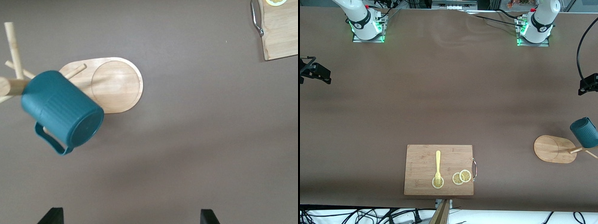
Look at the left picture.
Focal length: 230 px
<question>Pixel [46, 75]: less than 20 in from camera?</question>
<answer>yes</answer>
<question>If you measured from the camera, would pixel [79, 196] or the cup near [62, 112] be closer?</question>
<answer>cup near [62, 112]</answer>
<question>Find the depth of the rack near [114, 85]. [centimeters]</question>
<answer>57.2</answer>
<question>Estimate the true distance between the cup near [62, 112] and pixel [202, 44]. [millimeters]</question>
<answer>396</answer>
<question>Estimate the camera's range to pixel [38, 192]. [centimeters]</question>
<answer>59.9</answer>
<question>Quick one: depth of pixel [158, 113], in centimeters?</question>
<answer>59.0</answer>
